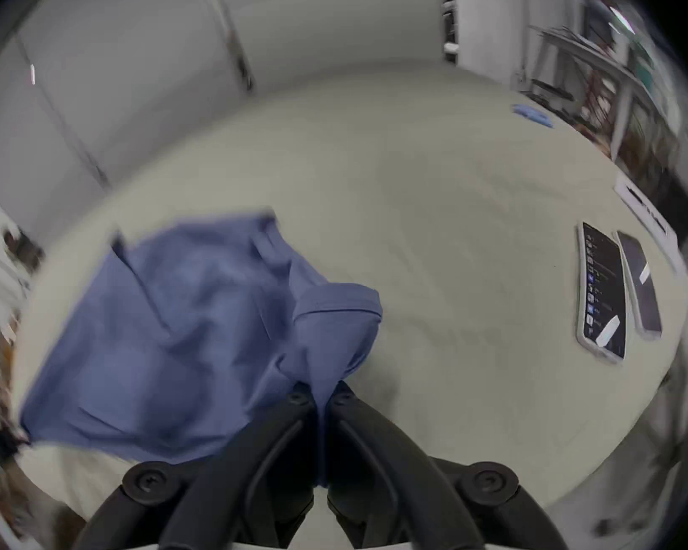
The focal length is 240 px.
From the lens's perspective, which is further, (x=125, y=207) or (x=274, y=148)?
(x=125, y=207)

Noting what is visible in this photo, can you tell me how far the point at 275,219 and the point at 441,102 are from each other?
0.51m

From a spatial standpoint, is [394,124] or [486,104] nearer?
[394,124]

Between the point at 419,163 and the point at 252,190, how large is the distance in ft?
0.88

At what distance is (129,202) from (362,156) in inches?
33.33

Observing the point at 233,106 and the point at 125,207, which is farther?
the point at 233,106

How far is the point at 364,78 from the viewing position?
734mm

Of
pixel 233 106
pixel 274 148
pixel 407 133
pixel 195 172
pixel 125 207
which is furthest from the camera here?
pixel 233 106

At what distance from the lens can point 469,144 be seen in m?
0.34

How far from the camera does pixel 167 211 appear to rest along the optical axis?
0.43 m

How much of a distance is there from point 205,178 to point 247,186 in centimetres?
17.8

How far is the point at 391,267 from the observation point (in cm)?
23.1

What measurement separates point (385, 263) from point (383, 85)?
27.79 inches

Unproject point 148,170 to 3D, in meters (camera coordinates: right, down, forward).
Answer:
(-1.076, -0.612, 0.959)

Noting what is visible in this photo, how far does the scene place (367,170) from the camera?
0.33 metres

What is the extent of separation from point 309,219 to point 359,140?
20.7 cm

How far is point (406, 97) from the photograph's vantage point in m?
0.50

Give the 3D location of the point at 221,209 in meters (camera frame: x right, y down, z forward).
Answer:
(-0.204, -0.113, 0.358)

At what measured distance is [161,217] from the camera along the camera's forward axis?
42.2cm

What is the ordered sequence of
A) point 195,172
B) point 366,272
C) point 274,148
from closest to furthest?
point 366,272 < point 274,148 < point 195,172

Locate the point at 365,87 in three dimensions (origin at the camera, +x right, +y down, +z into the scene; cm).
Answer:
(8.6, -60.8, 62.6)

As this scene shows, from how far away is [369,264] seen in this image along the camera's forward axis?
9.33 inches

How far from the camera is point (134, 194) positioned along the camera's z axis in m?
0.64
